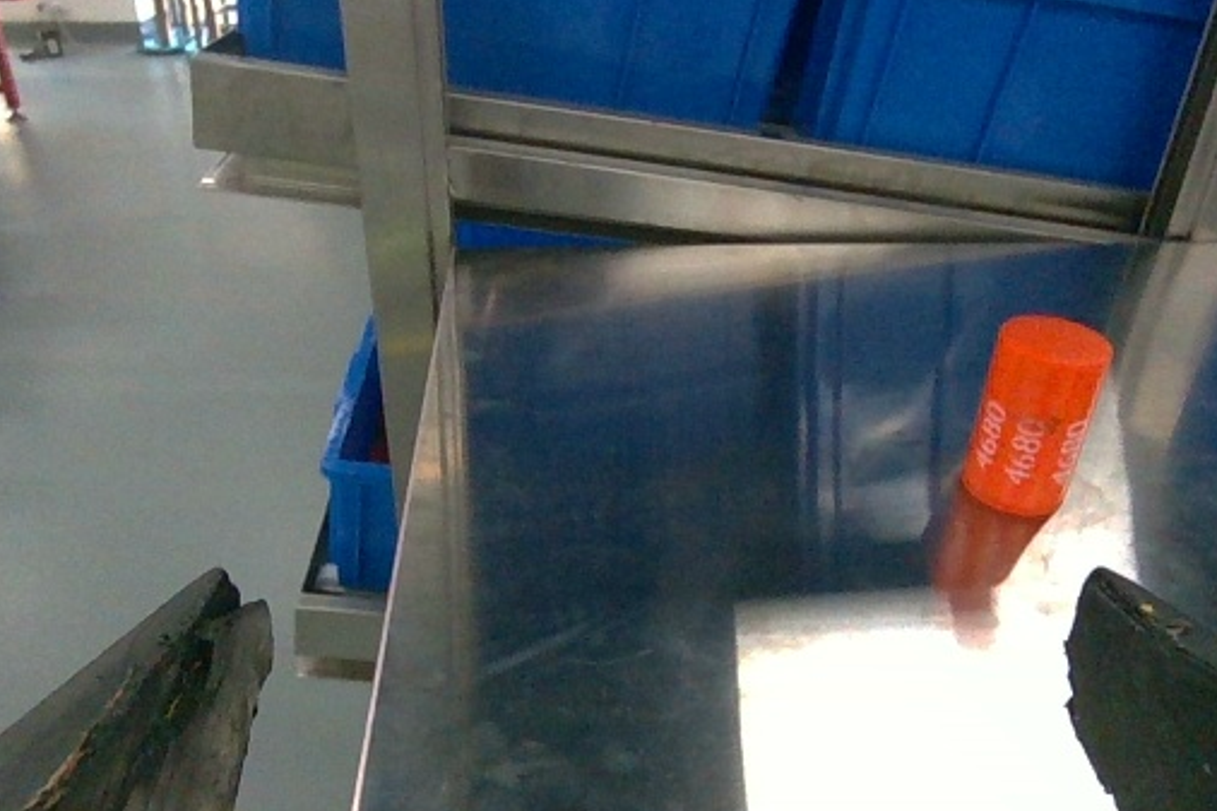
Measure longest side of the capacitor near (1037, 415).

9.4 centimetres

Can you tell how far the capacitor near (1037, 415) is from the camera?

42.6 centimetres

